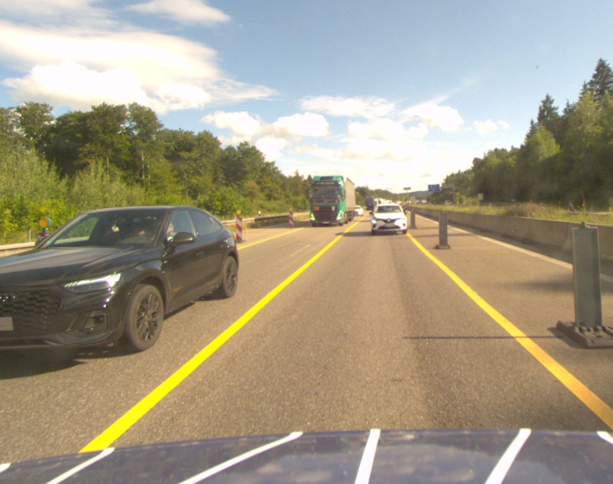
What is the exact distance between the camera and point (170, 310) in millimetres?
6015

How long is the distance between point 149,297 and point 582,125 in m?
60.0

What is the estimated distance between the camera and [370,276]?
10.1 meters

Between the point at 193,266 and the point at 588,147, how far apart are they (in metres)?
60.4

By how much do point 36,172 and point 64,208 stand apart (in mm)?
6273

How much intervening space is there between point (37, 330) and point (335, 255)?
431 inches

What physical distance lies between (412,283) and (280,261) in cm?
572

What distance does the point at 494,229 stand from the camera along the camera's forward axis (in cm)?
2032

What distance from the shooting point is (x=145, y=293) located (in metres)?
5.56

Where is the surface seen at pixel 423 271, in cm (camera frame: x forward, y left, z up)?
(1042, -288, -72)

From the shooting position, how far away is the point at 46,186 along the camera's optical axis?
37.9 meters

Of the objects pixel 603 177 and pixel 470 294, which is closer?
pixel 470 294

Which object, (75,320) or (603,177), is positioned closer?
(75,320)

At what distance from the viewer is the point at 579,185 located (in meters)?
56.4

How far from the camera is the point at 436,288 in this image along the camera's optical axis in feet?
27.0

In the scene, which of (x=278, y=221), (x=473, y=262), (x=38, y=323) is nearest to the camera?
(x=38, y=323)

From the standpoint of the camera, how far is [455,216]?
108 feet

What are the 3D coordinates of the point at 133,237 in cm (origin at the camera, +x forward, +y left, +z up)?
(785, 272, 10)

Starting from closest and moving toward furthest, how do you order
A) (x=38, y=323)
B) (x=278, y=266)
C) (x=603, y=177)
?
(x=38, y=323), (x=278, y=266), (x=603, y=177)

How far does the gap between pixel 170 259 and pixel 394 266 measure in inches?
274

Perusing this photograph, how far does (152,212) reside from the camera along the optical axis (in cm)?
3892

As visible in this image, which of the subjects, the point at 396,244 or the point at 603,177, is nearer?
the point at 396,244

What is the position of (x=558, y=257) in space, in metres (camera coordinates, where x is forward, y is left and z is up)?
(11.13, -6.86, -0.45)
